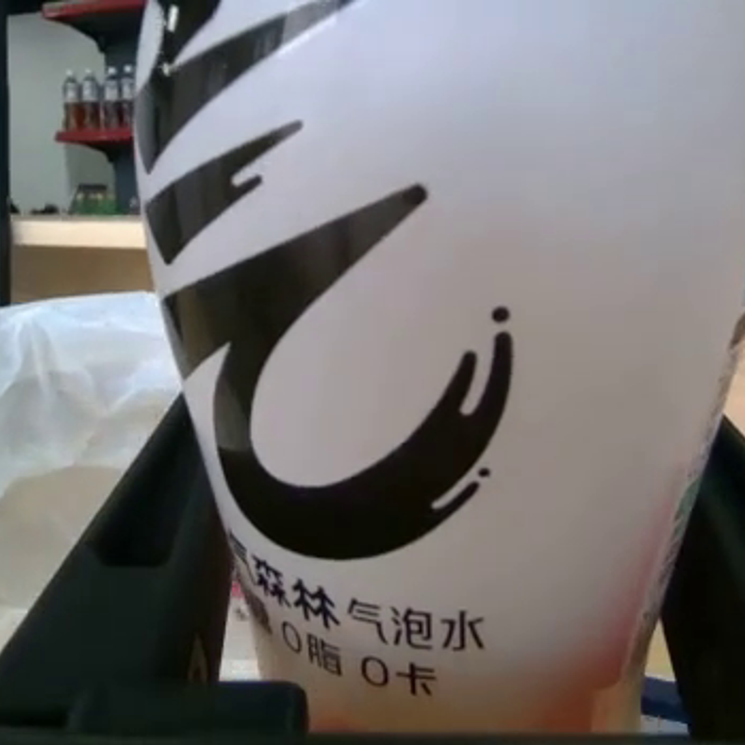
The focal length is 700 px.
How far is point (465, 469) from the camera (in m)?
0.066
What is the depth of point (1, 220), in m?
0.528
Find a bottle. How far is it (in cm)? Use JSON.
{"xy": [450, 362], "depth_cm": 6.2}
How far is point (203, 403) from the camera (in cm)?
7.4
